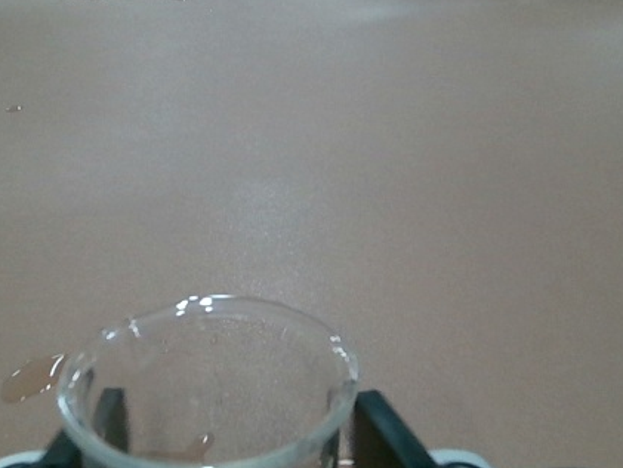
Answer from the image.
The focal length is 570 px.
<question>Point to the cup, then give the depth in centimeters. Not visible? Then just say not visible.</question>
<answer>[204, 410], 15 cm</answer>
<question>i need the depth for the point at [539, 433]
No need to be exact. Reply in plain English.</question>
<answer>The point at [539, 433] sits about 16 cm away.</answer>
